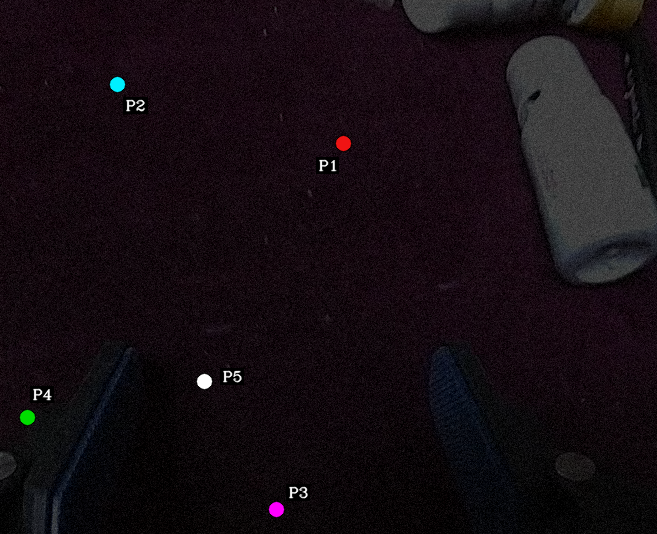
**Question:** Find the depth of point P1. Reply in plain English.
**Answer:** The estimated depth of point P1 from the camera is 16.6 cm.

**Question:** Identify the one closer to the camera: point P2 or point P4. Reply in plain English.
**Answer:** Of point P2 and point P4, the camera is closer to point P4.

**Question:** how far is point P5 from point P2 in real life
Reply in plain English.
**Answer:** Straight-line distance, point P2 to point P5: 9.7 cm.

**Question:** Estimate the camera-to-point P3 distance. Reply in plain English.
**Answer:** Point P3 appears at a camera distance of 11.5 cm.

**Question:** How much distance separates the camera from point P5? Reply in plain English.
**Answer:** Point P5 has a depth from the camera of 12.5 cm.

